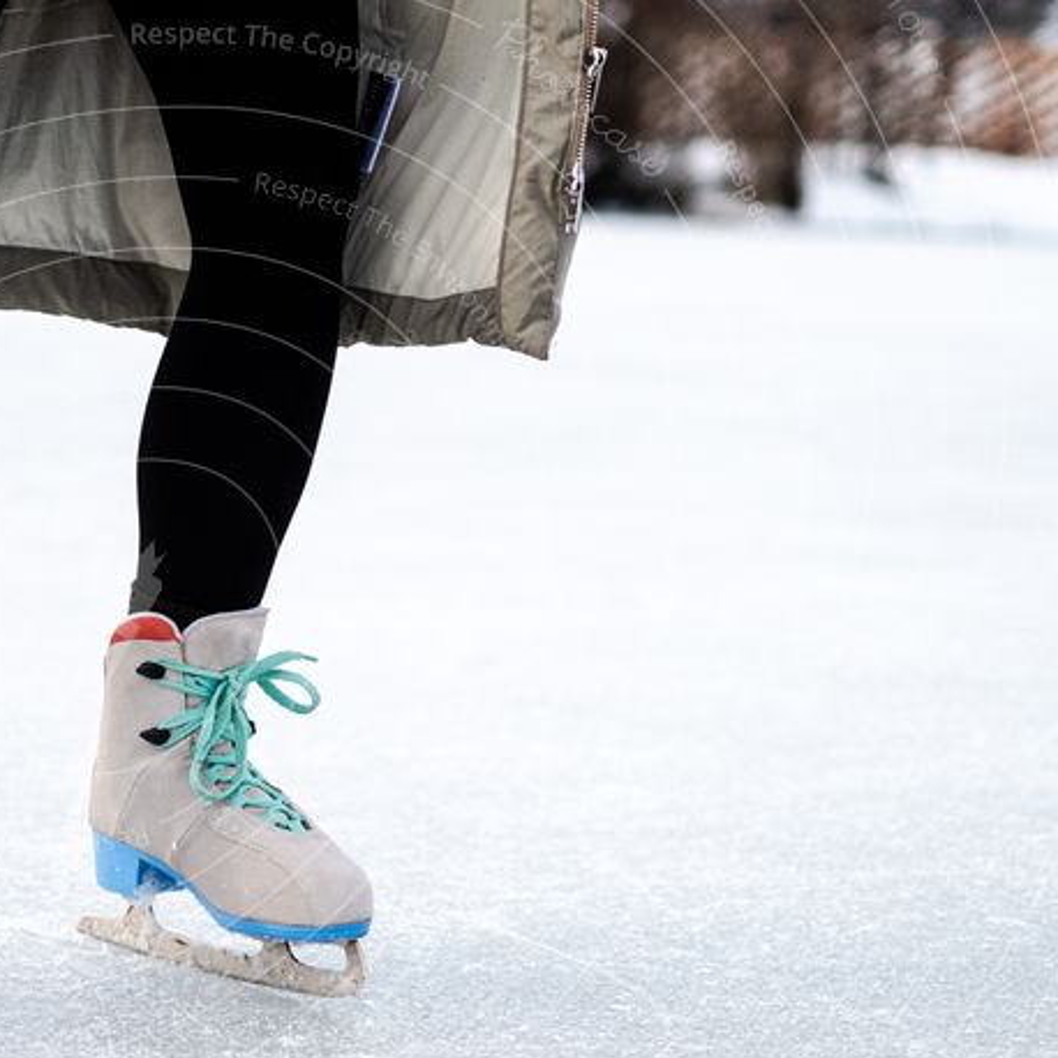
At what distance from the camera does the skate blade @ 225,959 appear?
About 298 cm
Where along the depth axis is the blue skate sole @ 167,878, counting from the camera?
About 299 cm
